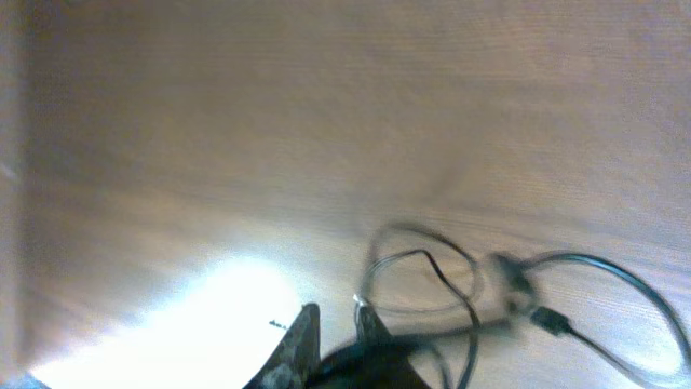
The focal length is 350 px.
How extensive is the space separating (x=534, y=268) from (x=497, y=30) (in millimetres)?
220

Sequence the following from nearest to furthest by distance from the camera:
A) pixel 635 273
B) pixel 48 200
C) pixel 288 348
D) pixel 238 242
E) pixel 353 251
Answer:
pixel 288 348 → pixel 635 273 → pixel 353 251 → pixel 238 242 → pixel 48 200

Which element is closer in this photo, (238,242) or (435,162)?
(435,162)

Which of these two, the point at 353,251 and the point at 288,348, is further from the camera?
the point at 353,251

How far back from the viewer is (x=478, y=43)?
325 millimetres

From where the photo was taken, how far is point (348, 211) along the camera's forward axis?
1.264 ft

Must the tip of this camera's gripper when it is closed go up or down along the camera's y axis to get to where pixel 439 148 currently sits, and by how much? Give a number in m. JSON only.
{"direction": "up", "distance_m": 0.079}

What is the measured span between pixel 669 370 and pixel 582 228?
12.9 cm

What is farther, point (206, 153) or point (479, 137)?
point (206, 153)

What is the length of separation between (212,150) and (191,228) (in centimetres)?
11.1

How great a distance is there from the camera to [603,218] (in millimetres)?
295

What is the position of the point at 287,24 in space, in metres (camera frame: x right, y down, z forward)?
(-0.063, -0.195, 0.402)

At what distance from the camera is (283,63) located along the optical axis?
1.335 ft

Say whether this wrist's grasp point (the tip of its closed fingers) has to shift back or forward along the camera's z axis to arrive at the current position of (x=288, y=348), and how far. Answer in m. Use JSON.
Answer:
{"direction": "back", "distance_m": 0.026}

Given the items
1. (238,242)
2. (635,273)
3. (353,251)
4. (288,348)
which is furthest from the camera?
(238,242)

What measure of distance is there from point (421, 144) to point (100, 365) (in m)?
0.622

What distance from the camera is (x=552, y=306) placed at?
31.3 cm

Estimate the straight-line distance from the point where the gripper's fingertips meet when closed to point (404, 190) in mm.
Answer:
275

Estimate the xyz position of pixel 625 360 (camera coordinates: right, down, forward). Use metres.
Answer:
(0.240, 0.141, 0.294)

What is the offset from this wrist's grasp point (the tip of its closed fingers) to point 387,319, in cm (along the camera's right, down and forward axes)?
(4.8, 10.0, 28.0)

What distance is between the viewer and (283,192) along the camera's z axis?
41.6 cm

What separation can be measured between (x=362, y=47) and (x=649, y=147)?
0.271 meters

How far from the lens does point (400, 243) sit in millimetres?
365

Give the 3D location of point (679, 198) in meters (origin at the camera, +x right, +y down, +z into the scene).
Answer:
(0.266, 0.003, 0.274)

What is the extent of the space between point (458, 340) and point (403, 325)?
0.184 feet

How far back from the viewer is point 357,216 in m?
0.381

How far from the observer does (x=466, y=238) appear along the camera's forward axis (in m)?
0.339
